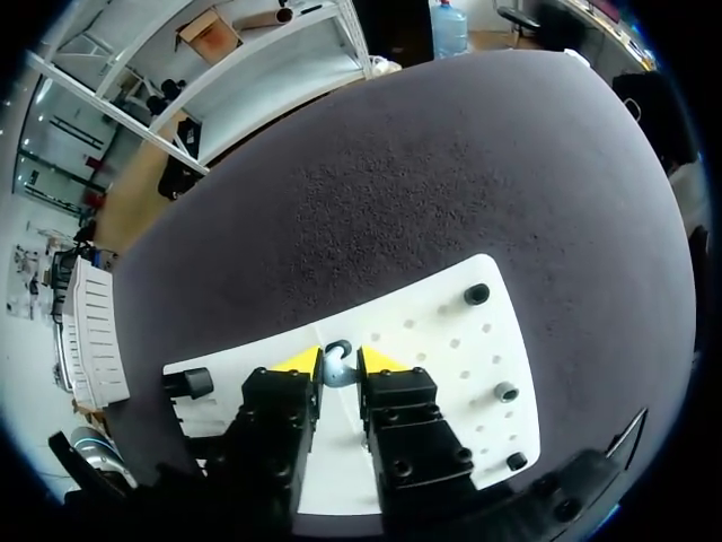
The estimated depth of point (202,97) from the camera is 111cm.
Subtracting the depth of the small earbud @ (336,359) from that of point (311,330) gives 4cm.
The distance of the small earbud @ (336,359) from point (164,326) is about 21cm.
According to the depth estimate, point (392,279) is 14cm from the camera.
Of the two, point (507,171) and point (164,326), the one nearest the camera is point (507,171).
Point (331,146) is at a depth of 17cm.
